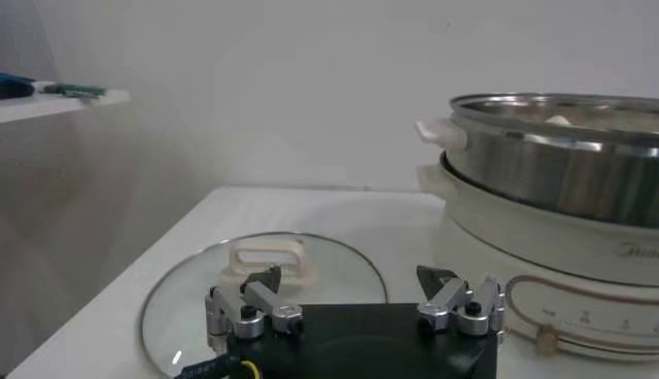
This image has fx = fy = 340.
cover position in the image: (345, 272)
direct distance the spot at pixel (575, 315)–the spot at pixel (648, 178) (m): 0.132
